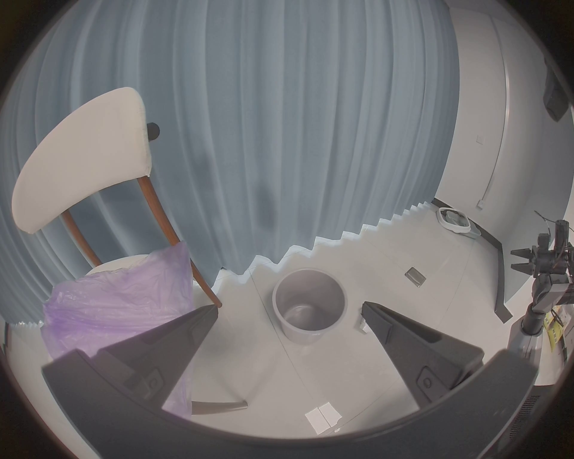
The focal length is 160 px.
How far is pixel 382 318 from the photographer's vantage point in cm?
6.3

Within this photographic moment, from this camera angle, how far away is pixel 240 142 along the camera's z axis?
1.563 ft

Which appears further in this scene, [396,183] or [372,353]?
[396,183]

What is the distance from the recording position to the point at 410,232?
1081 mm

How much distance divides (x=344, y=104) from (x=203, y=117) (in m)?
0.562

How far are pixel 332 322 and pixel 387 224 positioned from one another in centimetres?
108.6

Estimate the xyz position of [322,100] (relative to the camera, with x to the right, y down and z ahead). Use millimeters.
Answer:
(129, -477, 453)

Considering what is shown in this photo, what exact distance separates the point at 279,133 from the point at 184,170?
0.331m

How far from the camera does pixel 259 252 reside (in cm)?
80.7

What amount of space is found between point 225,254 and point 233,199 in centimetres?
26.6

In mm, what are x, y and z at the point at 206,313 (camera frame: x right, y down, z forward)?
(-48, 49, 79)

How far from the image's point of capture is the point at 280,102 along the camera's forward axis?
14.82 inches

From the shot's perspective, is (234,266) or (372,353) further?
(234,266)

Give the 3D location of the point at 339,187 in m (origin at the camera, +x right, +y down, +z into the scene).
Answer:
(0.273, -0.224, 0.761)

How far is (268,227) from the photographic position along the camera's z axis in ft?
2.221

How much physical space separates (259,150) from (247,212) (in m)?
0.258

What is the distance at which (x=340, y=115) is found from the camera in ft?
1.826

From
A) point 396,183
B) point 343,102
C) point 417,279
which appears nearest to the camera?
point 343,102

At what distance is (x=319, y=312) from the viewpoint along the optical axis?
0.607 meters

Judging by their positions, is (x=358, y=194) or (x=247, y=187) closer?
(x=247, y=187)

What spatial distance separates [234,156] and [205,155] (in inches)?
4.25

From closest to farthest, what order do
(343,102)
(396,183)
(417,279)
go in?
1. (343,102)
2. (417,279)
3. (396,183)

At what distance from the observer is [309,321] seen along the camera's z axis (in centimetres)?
59.1
